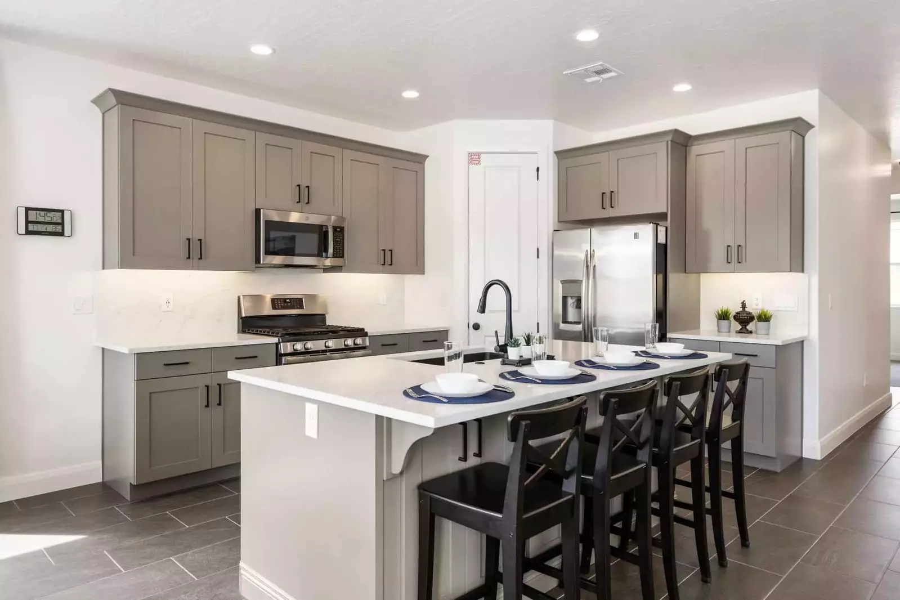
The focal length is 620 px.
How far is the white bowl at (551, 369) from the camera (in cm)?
231.4
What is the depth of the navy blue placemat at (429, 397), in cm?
191.7
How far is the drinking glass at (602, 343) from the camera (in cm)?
287.5
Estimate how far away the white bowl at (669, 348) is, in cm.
313.3
